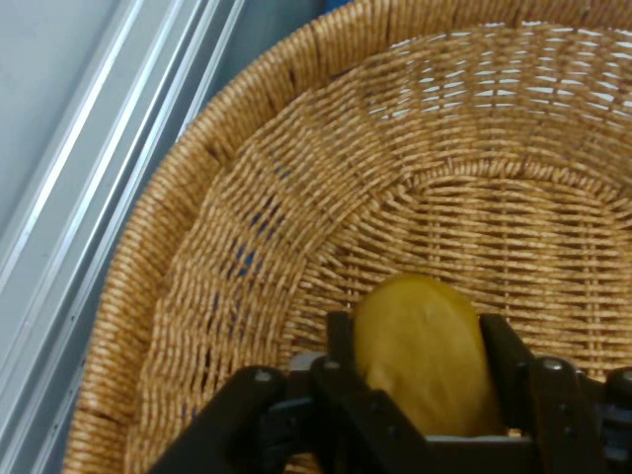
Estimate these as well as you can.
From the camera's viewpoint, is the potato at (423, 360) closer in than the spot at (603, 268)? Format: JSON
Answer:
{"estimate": true}
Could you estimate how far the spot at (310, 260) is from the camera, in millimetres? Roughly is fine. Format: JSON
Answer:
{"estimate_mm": 252}
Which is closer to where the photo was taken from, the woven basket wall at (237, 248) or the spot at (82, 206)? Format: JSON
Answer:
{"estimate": "woven basket wall at (237, 248)"}
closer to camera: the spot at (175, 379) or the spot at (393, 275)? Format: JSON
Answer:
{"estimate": "spot at (175, 379)"}
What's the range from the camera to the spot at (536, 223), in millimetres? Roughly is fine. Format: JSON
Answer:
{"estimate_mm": 247}
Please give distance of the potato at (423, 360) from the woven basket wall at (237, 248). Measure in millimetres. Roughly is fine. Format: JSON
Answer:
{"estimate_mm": 102}
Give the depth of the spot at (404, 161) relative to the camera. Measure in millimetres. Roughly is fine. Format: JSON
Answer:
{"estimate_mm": 260}
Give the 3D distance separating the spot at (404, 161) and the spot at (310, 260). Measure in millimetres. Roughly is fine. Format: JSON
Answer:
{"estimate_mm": 60}
